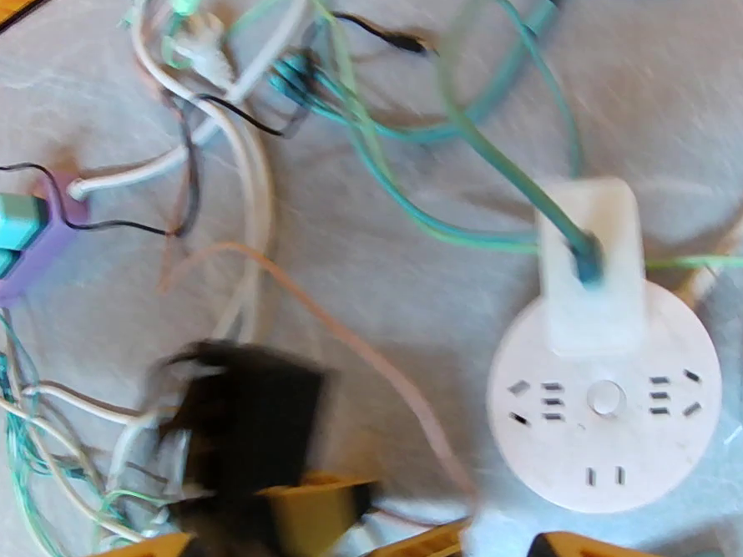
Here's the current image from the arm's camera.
Which sideways error, right or left from the camera's view, does the gripper have when the purple power strip at (x=36, y=245) is the reference?
Answer: right
Setting something down next to the round white plastic socket at (x=606, y=402) but not between the purple power strip at (x=36, y=245) and the round white plastic socket at (x=606, y=402), which side of the round white plastic socket at (x=606, y=402) should it go, right or left?
Answer: right
Reading the photo as a north-up map, which of the round white plastic socket at (x=606, y=402) or the purple power strip at (x=36, y=245) would you reach first when walking in from its southern edge?
Answer: the round white plastic socket
Of the purple power strip at (x=36, y=245) and the round white plastic socket at (x=606, y=402), is the round white plastic socket at (x=606, y=402) the one that isn't nearer the camera?
Answer: no
To group a napkin with the round white plastic socket at (x=606, y=402), which side of the photo, left or right, should it be placed on?
Answer: right
